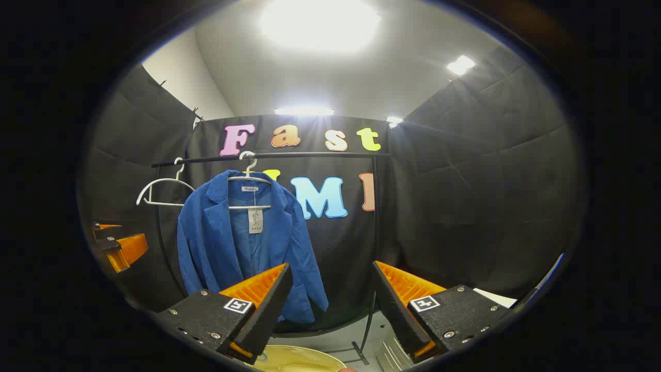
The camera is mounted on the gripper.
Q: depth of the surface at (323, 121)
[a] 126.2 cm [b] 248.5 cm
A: [a]
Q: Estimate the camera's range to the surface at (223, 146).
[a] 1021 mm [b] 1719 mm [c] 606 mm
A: [a]
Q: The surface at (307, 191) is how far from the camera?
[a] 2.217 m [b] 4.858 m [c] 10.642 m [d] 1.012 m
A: [d]
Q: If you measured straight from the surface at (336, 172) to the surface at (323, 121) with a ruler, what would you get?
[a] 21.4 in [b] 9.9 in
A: [a]
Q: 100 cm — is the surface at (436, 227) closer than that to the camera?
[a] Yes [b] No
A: [a]
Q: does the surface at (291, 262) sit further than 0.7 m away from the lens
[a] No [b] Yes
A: [a]
